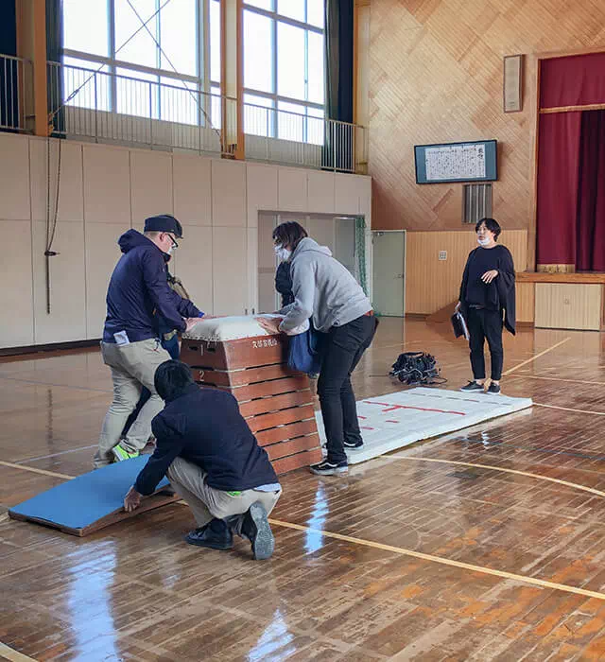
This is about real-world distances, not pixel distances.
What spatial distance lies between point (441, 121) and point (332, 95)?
2.47m

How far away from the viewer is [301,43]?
1791 centimetres

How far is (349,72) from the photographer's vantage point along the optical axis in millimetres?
18859

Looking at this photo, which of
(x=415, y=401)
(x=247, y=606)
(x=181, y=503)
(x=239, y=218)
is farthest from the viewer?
(x=239, y=218)

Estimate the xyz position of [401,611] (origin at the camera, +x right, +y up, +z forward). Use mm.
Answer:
(386, -1096, 3352)

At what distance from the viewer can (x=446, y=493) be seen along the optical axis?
16.6 feet

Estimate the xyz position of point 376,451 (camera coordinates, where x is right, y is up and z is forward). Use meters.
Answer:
(0.51, -0.83, 5.92)

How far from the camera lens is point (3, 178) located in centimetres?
1196

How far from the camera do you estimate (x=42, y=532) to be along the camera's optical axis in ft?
14.3

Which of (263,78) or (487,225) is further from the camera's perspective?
(263,78)

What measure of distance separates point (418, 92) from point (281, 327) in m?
13.8

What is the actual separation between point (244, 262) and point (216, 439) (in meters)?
12.2

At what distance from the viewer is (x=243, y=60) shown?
1600cm

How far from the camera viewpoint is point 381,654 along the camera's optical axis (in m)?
2.98

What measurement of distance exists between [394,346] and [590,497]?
8.03m

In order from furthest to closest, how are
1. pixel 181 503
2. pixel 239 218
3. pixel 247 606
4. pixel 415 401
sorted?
pixel 239 218, pixel 415 401, pixel 181 503, pixel 247 606

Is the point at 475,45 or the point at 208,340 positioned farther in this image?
the point at 475,45

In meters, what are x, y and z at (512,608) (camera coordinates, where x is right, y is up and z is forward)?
(0.83, -1.09, 3.37)

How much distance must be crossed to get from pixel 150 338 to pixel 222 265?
10.2 m

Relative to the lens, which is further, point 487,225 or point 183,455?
point 487,225

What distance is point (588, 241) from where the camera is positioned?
16.6 m

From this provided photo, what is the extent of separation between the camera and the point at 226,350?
5.22 metres

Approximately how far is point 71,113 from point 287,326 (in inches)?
373
